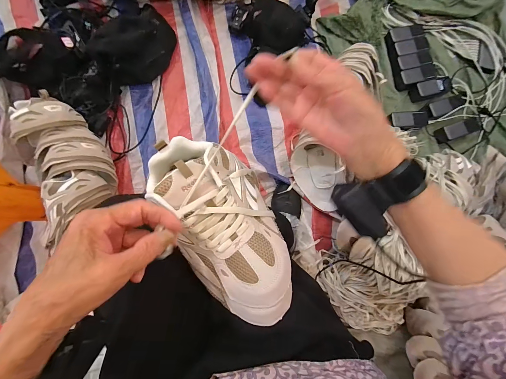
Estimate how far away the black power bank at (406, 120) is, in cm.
80.4
